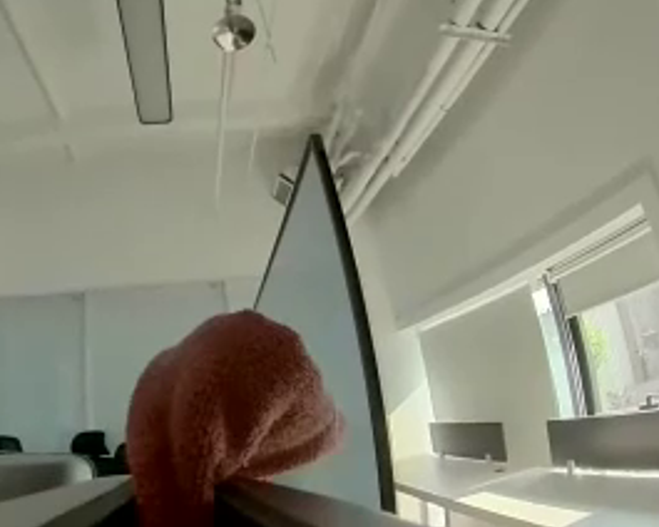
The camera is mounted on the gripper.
How far off is pixel x=426, y=513 from whoever took this picture? Spell it out. Two hundred seventy-seven centimetres.
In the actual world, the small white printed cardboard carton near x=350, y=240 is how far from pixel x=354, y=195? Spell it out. Small white printed cardboard carton not visible.
What depth does the camera see pixel x=41, y=267 at? Spell it out. Two hundred fifty-five centimetres.
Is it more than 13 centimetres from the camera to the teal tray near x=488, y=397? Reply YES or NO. Teal tray not found.
